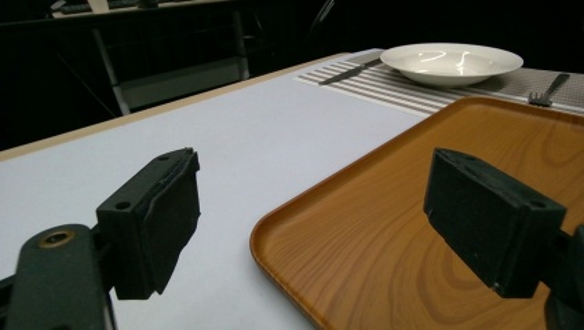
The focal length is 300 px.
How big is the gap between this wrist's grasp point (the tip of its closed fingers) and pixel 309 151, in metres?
0.222

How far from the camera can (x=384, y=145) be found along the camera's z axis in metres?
0.306

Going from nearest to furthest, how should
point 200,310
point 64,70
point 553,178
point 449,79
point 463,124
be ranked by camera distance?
point 200,310, point 553,178, point 463,124, point 449,79, point 64,70

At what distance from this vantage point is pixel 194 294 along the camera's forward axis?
0.192 m

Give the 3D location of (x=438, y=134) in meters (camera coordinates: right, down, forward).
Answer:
(0.166, -0.035, 0.338)

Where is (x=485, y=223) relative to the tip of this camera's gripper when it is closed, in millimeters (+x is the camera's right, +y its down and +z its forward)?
(41, 13, -34)

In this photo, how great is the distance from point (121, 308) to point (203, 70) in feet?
5.359

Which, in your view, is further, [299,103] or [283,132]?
[299,103]

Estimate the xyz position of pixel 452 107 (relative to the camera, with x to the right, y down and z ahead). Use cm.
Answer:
(20.4, -7.3, 37.9)

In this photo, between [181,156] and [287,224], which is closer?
[181,156]

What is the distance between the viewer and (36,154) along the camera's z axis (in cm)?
37.0

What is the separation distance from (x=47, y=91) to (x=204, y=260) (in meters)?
1.660

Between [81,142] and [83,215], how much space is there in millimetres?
174

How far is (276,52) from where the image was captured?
5.473ft

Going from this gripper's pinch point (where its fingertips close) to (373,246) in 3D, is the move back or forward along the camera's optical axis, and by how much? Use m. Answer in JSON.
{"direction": "forward", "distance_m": 0.098}

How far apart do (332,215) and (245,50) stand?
1.651 m

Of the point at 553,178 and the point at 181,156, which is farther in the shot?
the point at 553,178

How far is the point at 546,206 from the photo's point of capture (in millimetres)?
66

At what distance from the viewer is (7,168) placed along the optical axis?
0.342 metres

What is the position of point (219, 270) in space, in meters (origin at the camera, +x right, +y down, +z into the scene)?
(-0.050, 0.073, 0.207)

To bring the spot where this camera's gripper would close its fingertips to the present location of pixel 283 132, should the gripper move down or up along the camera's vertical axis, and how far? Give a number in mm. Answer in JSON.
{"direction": "up", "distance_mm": 43}

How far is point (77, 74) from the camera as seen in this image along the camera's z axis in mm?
1413

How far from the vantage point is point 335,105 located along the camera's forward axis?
440 millimetres

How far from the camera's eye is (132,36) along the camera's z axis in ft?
4.708

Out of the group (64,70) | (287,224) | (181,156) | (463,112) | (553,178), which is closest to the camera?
(181,156)

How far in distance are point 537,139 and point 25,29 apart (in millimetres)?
1340
